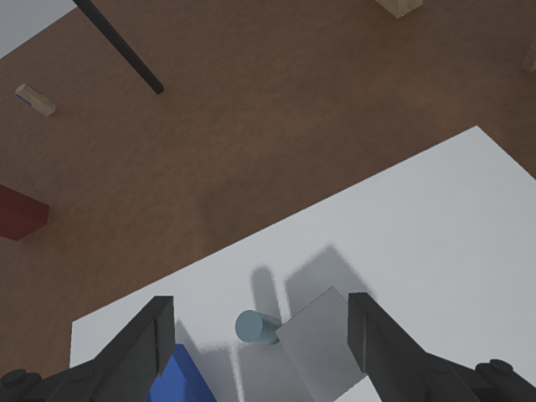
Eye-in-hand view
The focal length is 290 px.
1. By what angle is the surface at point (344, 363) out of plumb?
About 90°
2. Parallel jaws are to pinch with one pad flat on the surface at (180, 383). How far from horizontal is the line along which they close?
About 90°
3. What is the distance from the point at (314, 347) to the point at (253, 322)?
About 5.7 cm
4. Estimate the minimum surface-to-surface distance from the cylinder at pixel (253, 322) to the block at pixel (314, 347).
About 1.2 cm
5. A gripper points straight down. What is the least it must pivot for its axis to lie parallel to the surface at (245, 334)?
About 90°
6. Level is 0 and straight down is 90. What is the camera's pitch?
About 56°
